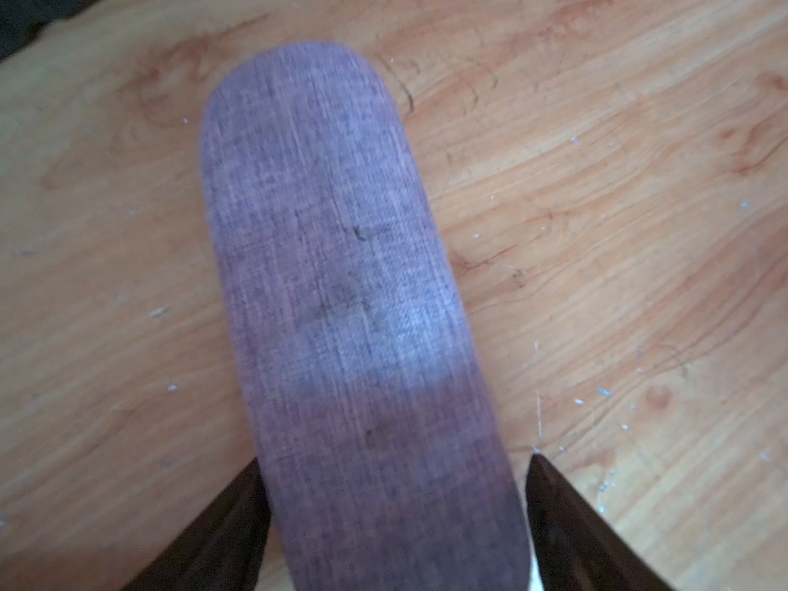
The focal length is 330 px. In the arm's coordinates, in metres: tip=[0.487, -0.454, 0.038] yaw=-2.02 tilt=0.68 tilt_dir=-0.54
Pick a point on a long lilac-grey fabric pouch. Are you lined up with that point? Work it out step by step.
Long lilac-grey fabric pouch: pixel (391, 489)
Where the gripper would land if lowered vertically: (391, 478)
Error right in the picture ≈ -0.002 m
Error up in the picture ≈ 0.004 m
Picture right, in the arm's axes = (cos(yaw), sin(yaw)) = (cos(-2.02), sin(-2.02)) = (-0.434, -0.901)
Picture up, in the arm's axes = (-sin(yaw), cos(yaw)) = (0.901, -0.434)
Move = error right * picture right + error up * picture up = -0.002 * (-0.434, -0.901) + 0.004 * (0.901, -0.434) = (0.004, 0.000) m
New position = tip + move = (0.487, -0.454) + (0.004, 0.000) = (0.491, -0.454) m
Length of the move = sqrt(0.004^2 + 0.000^2) = 0.004 m
Lined up (within 0.02 m)? 0.004 < 0.02, so yes
